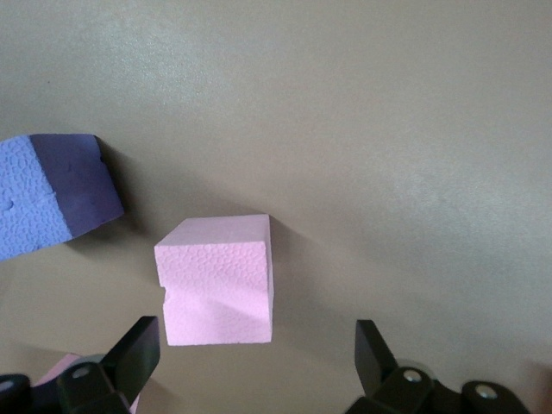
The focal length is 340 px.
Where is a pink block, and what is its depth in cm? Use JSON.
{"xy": [216, 259], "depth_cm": 17.8}
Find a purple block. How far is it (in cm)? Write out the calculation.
Location: (58, 194)
Edges: (32, 135), (63, 241)
Span in the image = √((63 - 32)² + (241 - 135)²) = 110 px
Actual span ≈ 5.7 cm
Distance from the camera = focal length · actual span / span in the image = 340 · 5.7 / 110 = 17.6 cm
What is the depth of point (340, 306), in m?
0.248
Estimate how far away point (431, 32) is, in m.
0.209
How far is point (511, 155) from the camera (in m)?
0.222
